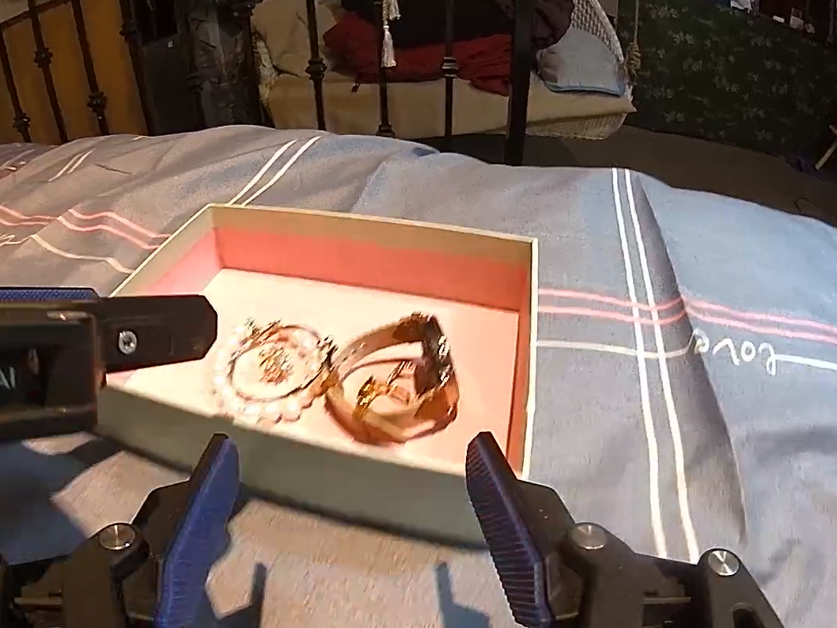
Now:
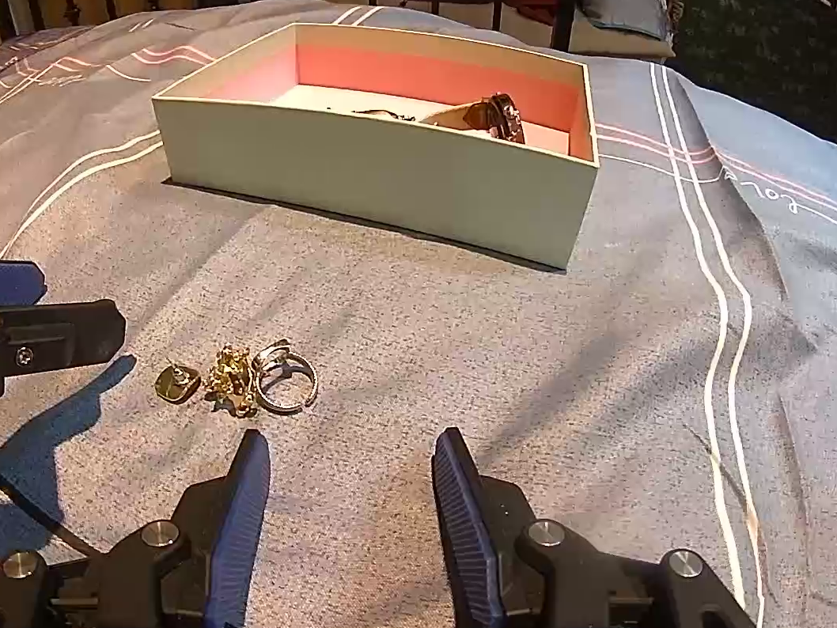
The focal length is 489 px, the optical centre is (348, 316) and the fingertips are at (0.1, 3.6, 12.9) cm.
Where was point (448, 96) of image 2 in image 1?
[383, 282]
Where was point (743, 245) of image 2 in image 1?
[705, 467]
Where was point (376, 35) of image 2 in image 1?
[300, 219]
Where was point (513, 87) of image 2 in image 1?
[454, 271]
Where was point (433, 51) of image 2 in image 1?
[364, 234]
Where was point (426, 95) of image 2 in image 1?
[358, 280]
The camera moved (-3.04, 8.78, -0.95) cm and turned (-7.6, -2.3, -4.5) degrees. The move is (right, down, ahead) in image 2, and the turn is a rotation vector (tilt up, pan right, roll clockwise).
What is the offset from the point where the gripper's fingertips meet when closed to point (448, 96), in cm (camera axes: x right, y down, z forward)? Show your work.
Match in image 1: (383, 282)
Lens distortion: too large to triangulate
Depth ≈ 29.1 cm
Right of the camera ≈ 6.5 cm
Down from the camera ≈ -14.4 cm
From the fingertips = (right, down, depth) − fingertips = (6.5, -14.4, 29.1) − (0.1, 3.6, 12.9) = (6.4, -18.0, 16.2) cm
Is that point where the fingertips would close? no
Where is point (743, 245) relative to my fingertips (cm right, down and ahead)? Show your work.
Match in image 1: (705, 467)
Lens distortion: too large to triangulate
Depth ≈ 17.4 cm
Right of the camera ≈ 18.8 cm
Down from the camera ≈ -3.4 cm
From the fingertips = (right, down, depth) − fingertips = (18.8, -3.4, 17.4) − (0.1, 3.6, 12.9) = (18.7, -7.0, 4.5) cm
Is that point where the fingertips would close? no
